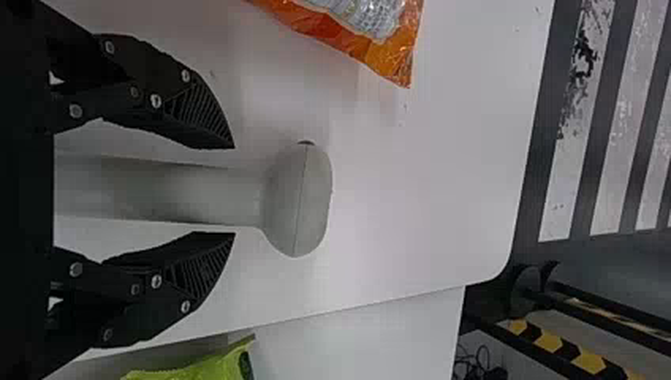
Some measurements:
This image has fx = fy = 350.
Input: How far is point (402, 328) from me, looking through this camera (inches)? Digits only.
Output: 15.4
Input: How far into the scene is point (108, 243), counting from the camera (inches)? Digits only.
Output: 7.8
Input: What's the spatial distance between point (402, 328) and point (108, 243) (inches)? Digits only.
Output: 12.2
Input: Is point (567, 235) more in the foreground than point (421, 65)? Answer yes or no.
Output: no
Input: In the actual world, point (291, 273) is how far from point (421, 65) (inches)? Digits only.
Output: 8.3
